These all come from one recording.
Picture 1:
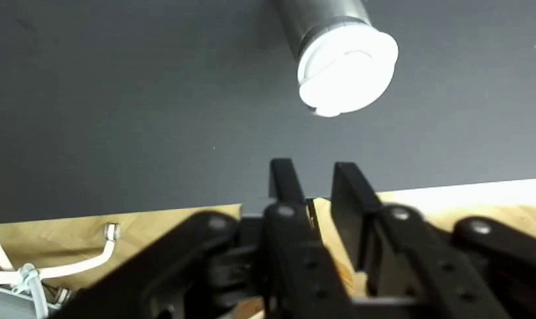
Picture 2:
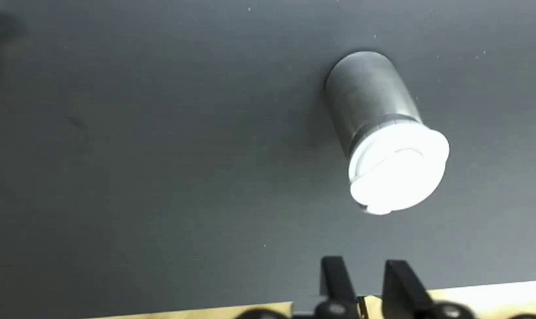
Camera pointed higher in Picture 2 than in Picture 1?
yes
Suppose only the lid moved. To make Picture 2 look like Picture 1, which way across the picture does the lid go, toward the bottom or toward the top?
toward the top
